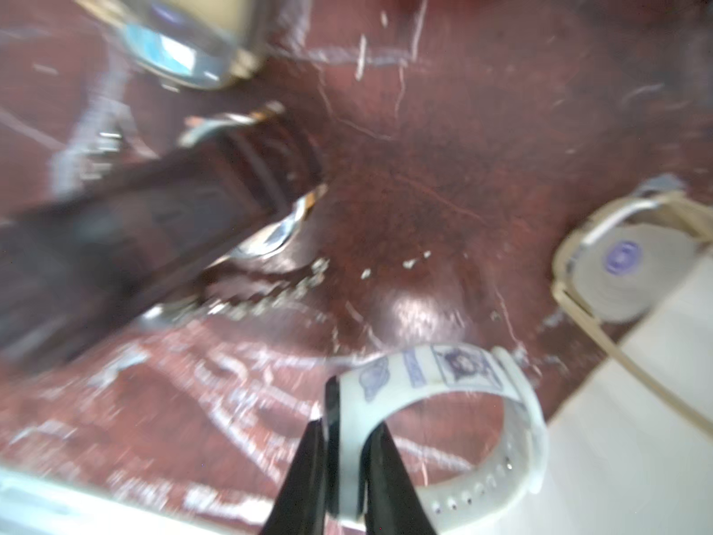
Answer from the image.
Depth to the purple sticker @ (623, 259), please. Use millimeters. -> About 95 mm
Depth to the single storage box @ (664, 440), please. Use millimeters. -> About 83 mm
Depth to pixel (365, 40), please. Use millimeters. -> About 81 mm
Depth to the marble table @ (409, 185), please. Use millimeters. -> About 95 mm
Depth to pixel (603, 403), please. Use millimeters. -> About 104 mm
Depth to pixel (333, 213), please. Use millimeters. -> About 98 mm
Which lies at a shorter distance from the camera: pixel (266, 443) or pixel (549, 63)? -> Pixel (549, 63)
